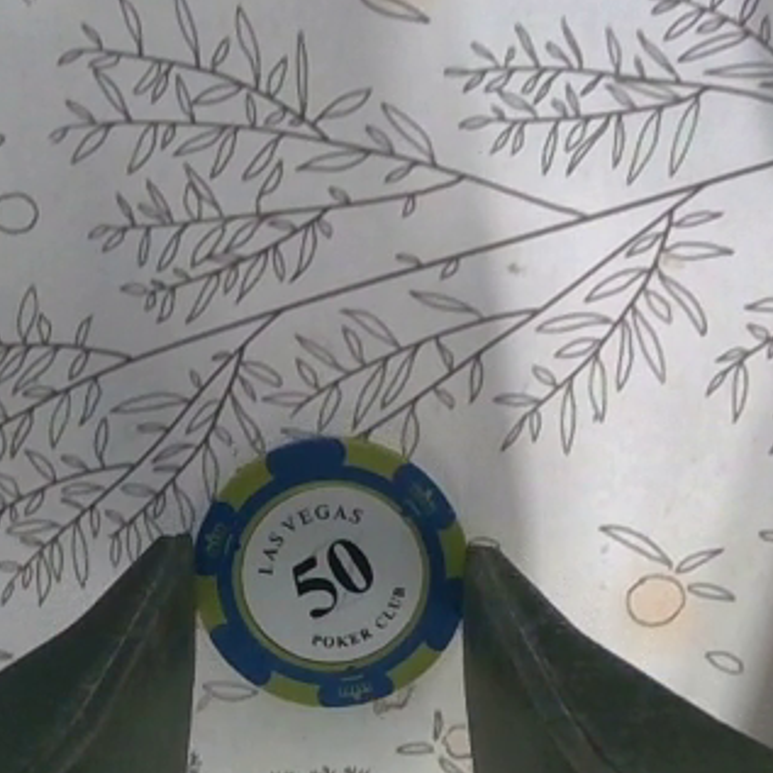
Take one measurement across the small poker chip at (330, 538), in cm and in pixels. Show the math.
Real size ~ 3.9 cm
Opposite edges: (330, 440), (330, 705)
Size in pixels = 705 - 440 = 265 px
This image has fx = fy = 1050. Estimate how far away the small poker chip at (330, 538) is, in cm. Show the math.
Depth = focal length * real size / size in pixels = 1050 * 3.9 / 265 = 15.5 cm
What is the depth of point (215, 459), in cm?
15.1
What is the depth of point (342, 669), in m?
0.154
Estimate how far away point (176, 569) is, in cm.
13.2
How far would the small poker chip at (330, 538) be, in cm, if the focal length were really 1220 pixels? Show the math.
Depth = focal length * real size / size in pixels = 1220 * 3.9 / 265 = 18.0 cm
